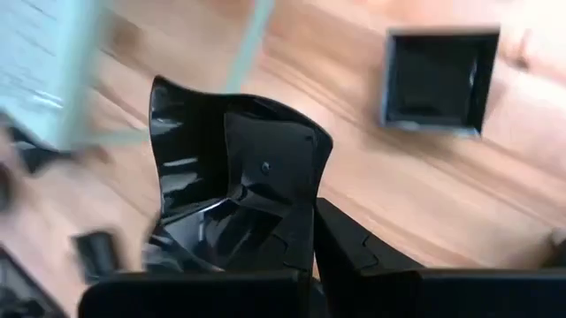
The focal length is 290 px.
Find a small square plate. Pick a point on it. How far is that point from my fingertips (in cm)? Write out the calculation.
Where the fingertips would meet: pixel (316, 208), depth ≈ 10.9 cm
Small square plate: pixel (439, 79), depth ≈ 18.6 cm
Forward = object depth − fingertip depth = 18.6 − 10.9 = 7.7 cm
Right of the fingertips ≈ 8.8 cm
Down from the fingertips ≈ -7.0 cm
Distance = √(forward² + right² + down²) = √(7.7² + 8.8² + (-7.0)²) = 13.6 cm
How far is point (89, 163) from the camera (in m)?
0.341
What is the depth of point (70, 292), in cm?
37.9
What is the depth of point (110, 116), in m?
0.320
